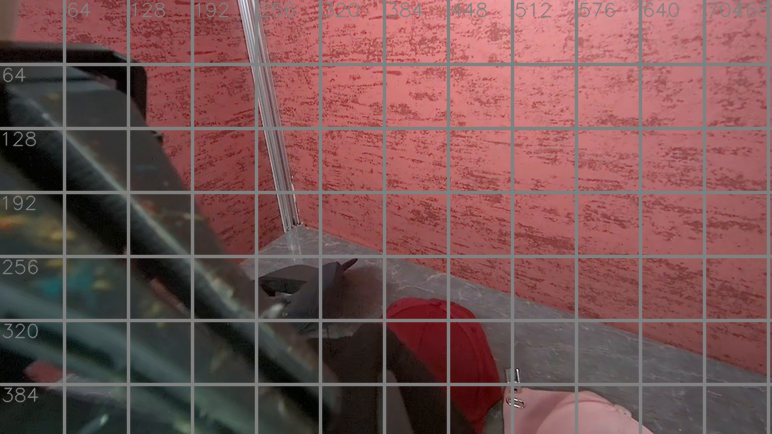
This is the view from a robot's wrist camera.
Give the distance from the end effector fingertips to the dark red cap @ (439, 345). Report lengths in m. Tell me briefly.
My estimate: 0.373 m.
